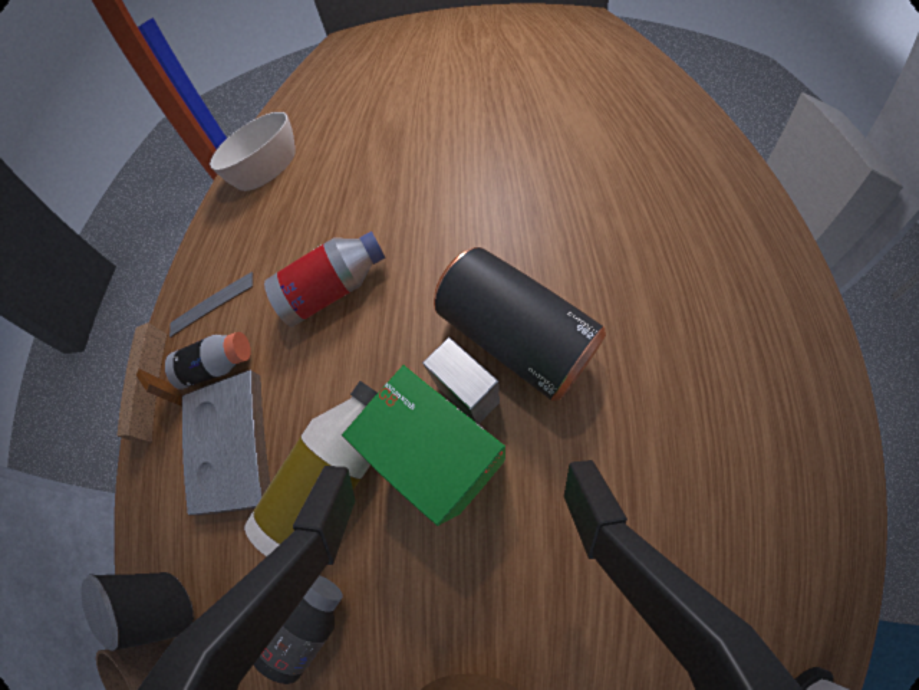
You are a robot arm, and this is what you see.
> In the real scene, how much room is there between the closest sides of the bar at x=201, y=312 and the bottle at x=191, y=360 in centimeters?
About 5.7cm.
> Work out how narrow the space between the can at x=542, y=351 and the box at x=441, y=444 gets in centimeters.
About 5.2cm.
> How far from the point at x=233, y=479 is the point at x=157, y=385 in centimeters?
About 14.1cm.
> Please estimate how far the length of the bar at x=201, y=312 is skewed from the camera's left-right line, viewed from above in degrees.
About 22 degrees.
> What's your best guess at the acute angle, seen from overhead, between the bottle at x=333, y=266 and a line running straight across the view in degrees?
About 29 degrees.
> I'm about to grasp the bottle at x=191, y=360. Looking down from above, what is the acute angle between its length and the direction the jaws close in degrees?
About 13 degrees.
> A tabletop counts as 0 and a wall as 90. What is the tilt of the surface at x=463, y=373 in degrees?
About 0 degrees.
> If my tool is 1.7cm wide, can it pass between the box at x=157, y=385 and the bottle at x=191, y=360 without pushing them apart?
Nope.
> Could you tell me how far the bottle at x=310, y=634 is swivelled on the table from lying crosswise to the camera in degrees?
About 59 degrees.
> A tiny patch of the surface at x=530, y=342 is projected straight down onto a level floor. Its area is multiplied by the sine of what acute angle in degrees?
About 54 degrees.
